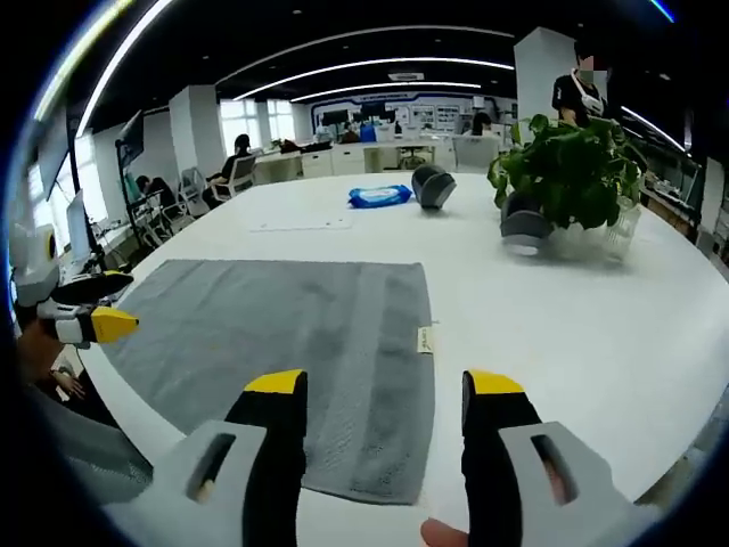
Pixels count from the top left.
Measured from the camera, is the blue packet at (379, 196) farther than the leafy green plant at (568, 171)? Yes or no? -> yes
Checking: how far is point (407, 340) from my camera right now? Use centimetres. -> 26.6 centimetres
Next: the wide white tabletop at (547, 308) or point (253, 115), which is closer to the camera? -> the wide white tabletop at (547, 308)
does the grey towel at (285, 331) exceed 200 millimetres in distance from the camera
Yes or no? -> yes
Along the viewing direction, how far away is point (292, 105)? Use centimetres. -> 579.3 centimetres
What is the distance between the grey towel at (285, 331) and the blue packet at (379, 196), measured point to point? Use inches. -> 19.0 inches
